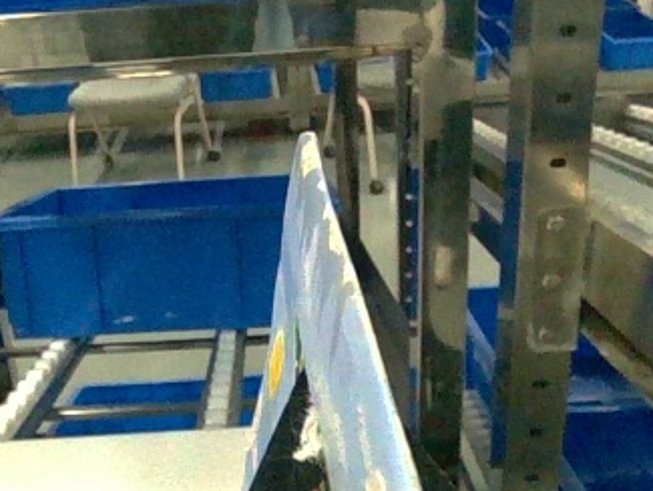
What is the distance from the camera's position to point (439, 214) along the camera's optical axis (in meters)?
0.611

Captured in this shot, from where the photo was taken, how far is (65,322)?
3.537 feet

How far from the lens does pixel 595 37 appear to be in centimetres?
58.9

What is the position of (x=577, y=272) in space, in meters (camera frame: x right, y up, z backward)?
(0.198, -0.021, -0.664)

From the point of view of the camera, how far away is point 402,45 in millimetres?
559

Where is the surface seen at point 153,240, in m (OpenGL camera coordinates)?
(-0.232, 0.007, -1.056)

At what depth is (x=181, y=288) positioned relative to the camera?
1.079 m

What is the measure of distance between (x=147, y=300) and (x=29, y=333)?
0.170 metres

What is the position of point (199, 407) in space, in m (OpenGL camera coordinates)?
(-0.142, -0.179, -0.887)

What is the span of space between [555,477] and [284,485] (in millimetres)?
733

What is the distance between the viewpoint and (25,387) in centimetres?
91.9

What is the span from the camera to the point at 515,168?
25.12 inches

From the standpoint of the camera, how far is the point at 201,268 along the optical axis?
3.521 ft

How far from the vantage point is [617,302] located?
606mm
